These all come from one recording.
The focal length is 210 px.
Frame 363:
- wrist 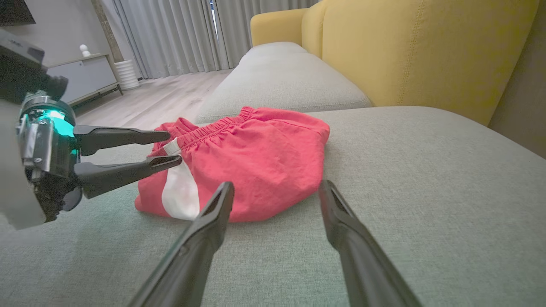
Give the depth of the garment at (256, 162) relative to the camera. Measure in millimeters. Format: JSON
{"value_mm": 216}
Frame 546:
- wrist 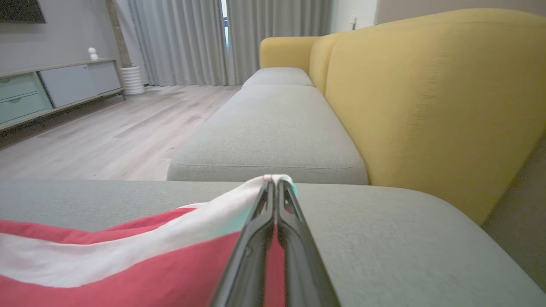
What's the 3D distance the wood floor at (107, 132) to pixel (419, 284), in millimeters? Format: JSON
{"value_mm": 2185}
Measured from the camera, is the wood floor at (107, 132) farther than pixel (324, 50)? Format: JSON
{"value": true}
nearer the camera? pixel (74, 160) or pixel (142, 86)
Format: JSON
{"value": "pixel (74, 160)"}
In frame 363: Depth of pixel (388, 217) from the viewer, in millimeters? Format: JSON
{"value_mm": 198}
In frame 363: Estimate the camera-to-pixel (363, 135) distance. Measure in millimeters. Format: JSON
{"value_mm": 327}
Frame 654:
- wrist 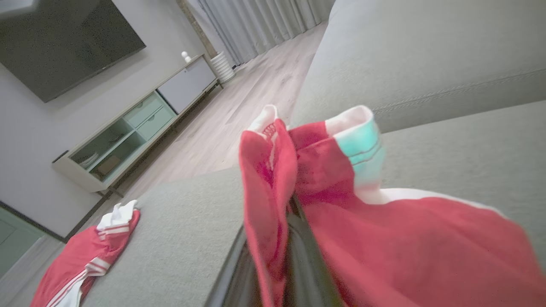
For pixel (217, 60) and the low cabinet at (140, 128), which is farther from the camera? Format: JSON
{"value": "pixel (217, 60)"}
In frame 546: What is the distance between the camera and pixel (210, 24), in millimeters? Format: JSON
{"value_mm": 3070}
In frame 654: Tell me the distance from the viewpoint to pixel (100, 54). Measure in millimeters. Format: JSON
{"value_mm": 1927}
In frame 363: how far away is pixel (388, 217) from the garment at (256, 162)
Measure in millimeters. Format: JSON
{"value_mm": 138}
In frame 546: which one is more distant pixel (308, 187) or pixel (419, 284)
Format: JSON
{"value": "pixel (308, 187)"}
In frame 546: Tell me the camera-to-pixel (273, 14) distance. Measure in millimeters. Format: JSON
{"value_mm": 2971}
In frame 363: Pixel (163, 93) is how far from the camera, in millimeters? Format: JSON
{"value_mm": 2445}
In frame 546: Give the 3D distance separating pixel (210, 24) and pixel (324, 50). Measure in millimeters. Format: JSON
{"value_mm": 2451}
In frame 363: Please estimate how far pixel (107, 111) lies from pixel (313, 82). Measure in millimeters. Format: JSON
{"value_mm": 2322}
